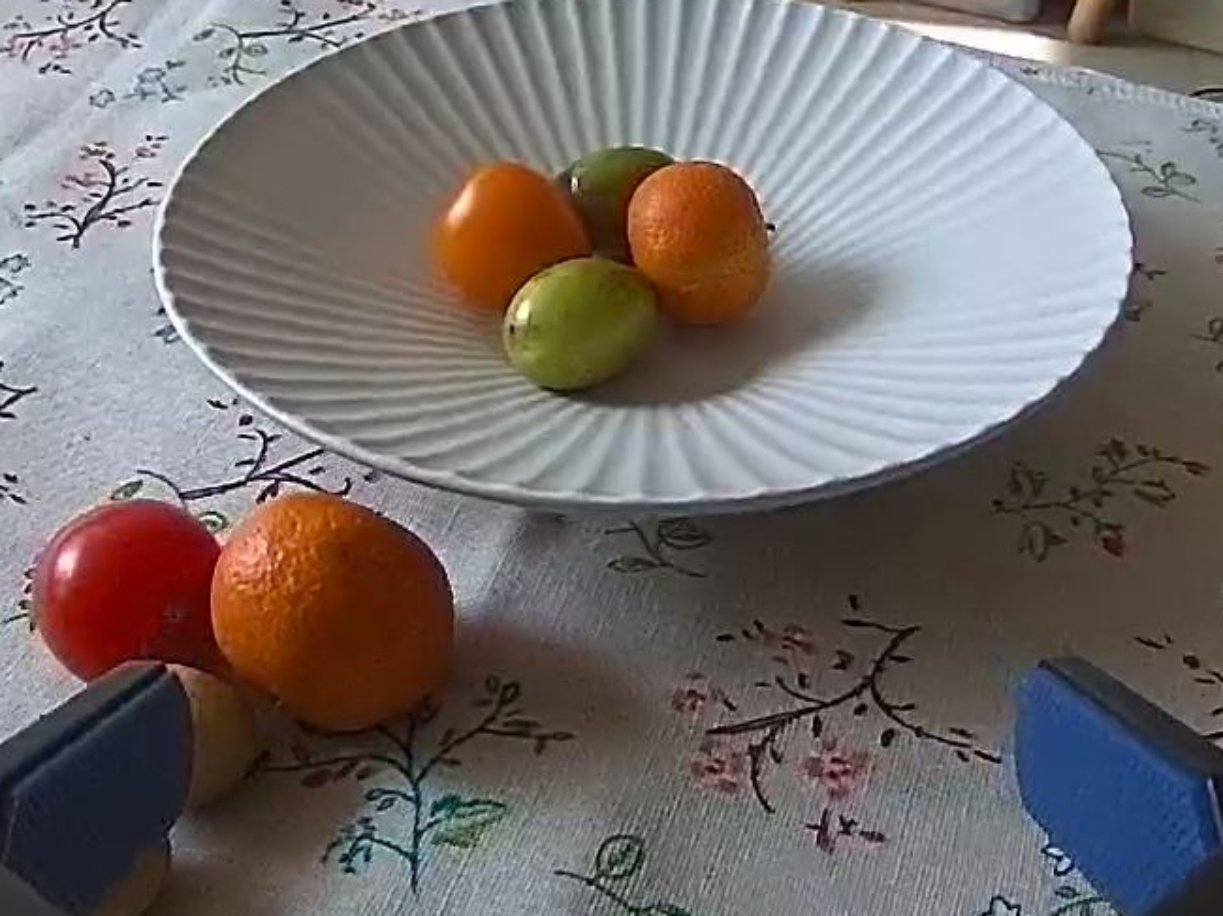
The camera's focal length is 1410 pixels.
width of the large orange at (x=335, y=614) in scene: 0.04m
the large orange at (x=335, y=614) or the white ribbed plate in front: the large orange
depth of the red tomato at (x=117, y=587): 0.23m
